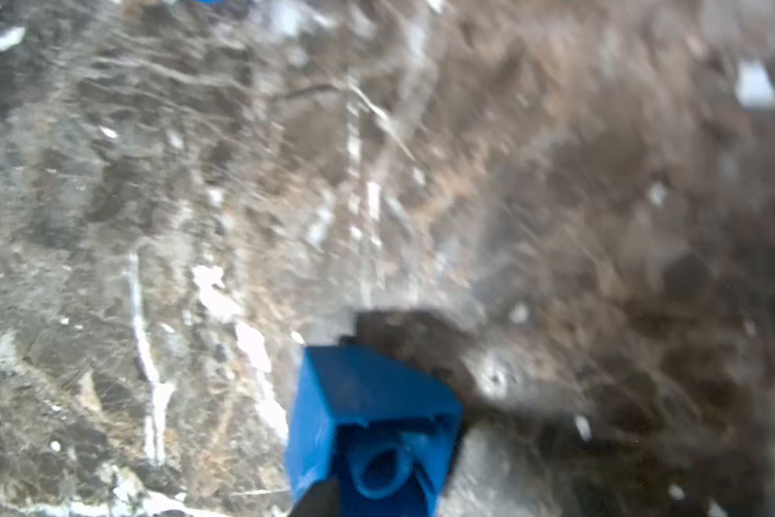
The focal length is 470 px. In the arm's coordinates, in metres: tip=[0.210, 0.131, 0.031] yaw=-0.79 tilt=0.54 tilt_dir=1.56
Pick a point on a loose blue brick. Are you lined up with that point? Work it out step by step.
Loose blue brick: pixel (372, 432)
Going straight down, the gripper lands at: (481, 444)
Error right in the picture ≈ -0.021 m
Error up in the picture ≈ 0.006 m
Picture right, in the arm's axes = (cos(yaw), sin(yaw)) = (cos(-0.79), sin(-0.79)) = (0.704, -0.710)
Picture up, in the arm's axes = (-sin(yaw), cos(yaw)) = (0.710, 0.704)
Move = error right * picture right + error up * picture up = -0.021 * (0.704, -0.710) + 0.006 * (0.710, 0.704) = (-0.011, 0.019) m
Goal = tip + move = (0.210, 0.131) + (-0.011, 0.019) = (0.199, 0.150) m
Distance to move = sqrt((-0.011)^2 + 0.019^2) = 0.022 m
Lined up (within 0.02 m)? 0.022 >= 0.02, so no
